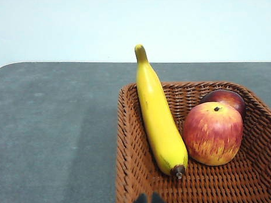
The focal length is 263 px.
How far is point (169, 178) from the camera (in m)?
0.302
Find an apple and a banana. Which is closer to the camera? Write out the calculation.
Apple: pixel (213, 132), depth ≈ 29.0 cm
Banana: pixel (160, 123), depth ≈ 32.2 cm
Comparison: 29.0 < 32.2
Closer: apple
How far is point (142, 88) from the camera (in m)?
0.371
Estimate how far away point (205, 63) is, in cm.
74.2
